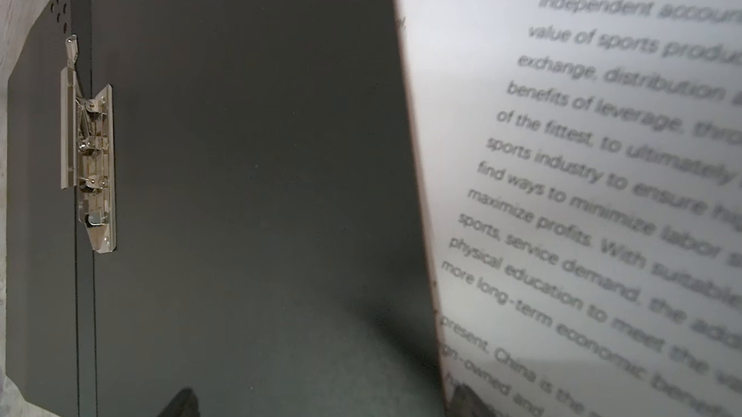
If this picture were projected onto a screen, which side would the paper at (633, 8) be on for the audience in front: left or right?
right
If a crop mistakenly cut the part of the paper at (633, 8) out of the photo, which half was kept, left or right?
left
